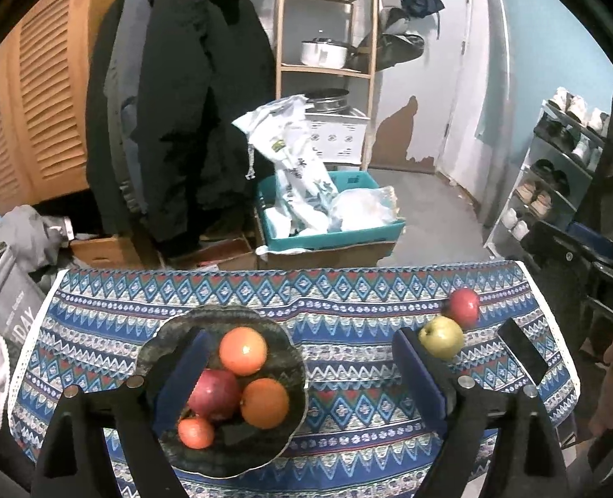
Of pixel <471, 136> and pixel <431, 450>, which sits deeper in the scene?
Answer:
Pixel <471, 136>.
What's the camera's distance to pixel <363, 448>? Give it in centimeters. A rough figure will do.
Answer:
24 cm.
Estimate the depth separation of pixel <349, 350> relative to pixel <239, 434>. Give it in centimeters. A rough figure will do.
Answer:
9 cm.
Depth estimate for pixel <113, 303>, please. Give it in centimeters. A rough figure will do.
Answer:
37 cm.
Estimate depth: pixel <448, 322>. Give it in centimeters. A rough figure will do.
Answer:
34 cm.
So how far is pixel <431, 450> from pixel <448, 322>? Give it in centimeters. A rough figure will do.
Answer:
20 cm.
